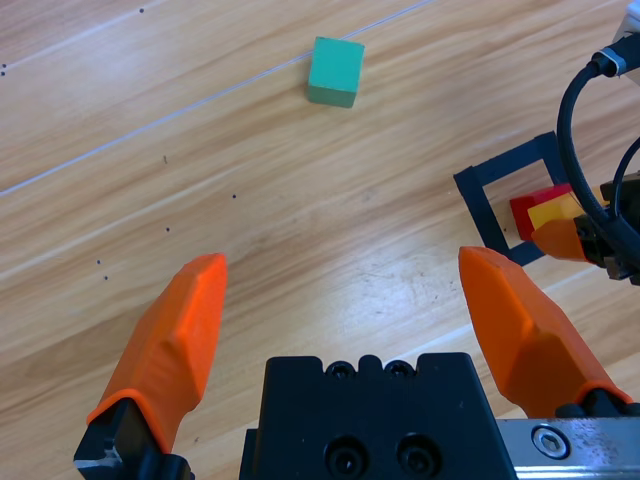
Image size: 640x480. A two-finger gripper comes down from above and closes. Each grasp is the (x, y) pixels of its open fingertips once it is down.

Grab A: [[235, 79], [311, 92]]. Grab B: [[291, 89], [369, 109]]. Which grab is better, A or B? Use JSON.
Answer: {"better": "B", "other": "finger_hits_object"}

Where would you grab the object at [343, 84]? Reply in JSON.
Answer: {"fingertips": [[299, 73], [369, 85]]}

